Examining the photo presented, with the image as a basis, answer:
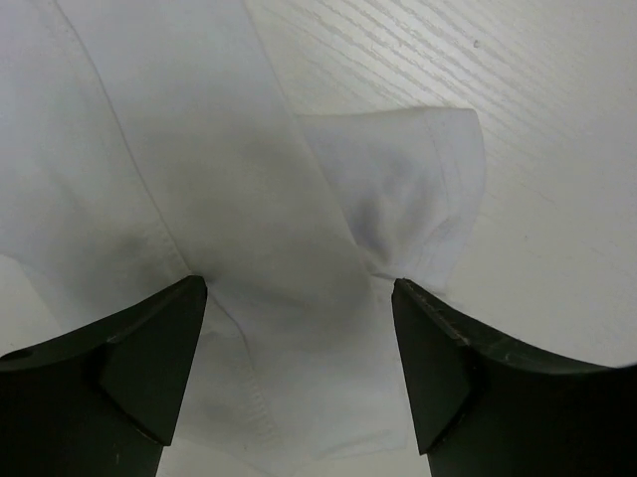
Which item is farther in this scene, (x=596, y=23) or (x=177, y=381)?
(x=596, y=23)

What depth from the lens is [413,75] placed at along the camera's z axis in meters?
0.17

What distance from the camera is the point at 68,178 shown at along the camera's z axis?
6.93 inches

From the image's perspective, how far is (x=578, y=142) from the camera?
6.94 inches

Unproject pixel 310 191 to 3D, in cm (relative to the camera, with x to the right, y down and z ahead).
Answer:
(0.0, -2.4, 18.1)

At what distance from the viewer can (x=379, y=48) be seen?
0.16 m

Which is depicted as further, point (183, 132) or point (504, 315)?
point (504, 315)

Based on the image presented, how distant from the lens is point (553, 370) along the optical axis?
61mm

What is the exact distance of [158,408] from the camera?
0.11 meters

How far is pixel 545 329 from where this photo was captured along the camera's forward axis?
21.4cm

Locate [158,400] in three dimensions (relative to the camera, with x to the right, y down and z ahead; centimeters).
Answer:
(-4.2, 4.4, 10.6)

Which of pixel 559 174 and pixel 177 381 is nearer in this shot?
pixel 177 381

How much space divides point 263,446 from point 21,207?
0.622 feet

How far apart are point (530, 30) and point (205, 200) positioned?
6.16 inches

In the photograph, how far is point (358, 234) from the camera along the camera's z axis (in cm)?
18.8

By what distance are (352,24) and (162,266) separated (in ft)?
0.46

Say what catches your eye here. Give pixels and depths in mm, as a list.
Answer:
- clothing [239, 169]: 177 mm

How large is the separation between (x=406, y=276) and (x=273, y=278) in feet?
0.22
